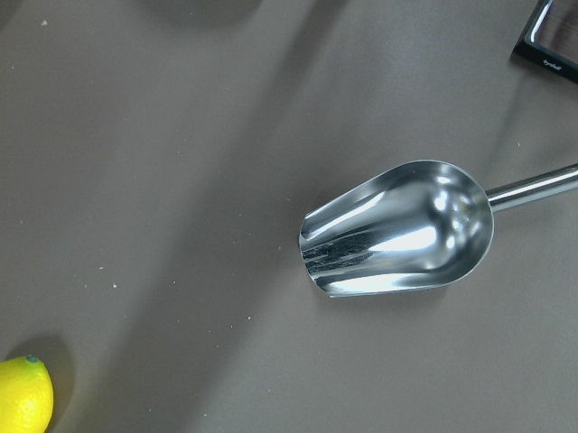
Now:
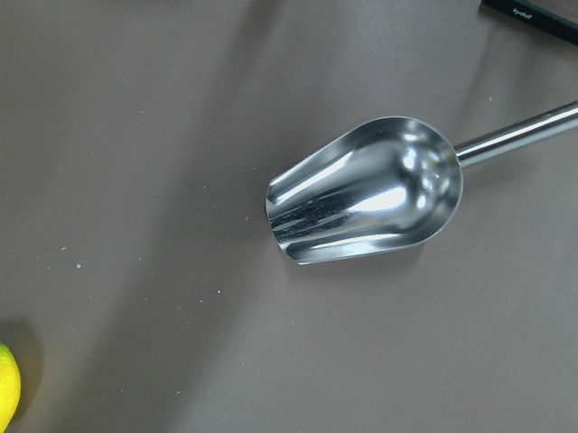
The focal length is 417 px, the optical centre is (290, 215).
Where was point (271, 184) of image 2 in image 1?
[305, 218]
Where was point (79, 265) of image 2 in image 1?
[114, 285]
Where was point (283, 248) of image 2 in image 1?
[313, 279]
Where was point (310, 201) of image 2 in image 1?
[342, 236]
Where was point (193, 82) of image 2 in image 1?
[234, 115]
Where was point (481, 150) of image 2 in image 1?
[512, 196]
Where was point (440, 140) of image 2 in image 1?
[472, 184]
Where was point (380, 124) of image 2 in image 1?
[414, 166]
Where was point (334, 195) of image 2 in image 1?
[366, 232]
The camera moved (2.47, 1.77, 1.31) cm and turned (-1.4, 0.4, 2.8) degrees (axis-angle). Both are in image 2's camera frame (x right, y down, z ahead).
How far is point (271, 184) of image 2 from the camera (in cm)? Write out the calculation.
In image 1: (305, 218)
Lens distortion: small
With the camera's turn undone = (305, 218) rotated by (1.4, -0.4, -2.8) degrees = (302, 207)
Disparity in x = 302 - 271 = 31 px
Pixels from centre = 302 - 290 = 12 px
Depth = (focal length * move right - pixels from centre * move ahead) / disparity = (417 * 2.47 - 12 * 1.31) / 31 = (1029.99 - 15.72) / 31 = 1014.27 / 31 = 32.7 cm
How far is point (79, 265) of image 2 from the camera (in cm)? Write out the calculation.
In image 1: (114, 285)
Lens distortion: small
With the camera's turn undone = (114, 285) rotated by (1.4, -0.4, -2.8) degrees = (115, 283)
Disparity in x = 115 - 79 = 36 px
Pixels from centre = 115 - 290 = -175 px
Depth = (focal length * move right - pixels from centre * move ahead) / disparity = (417 * 2.47 - (-175) * 1.31) / 36 = (1029.99 - (-229.25)) / 36 = 1259.24 / 36 = 35.0 cm
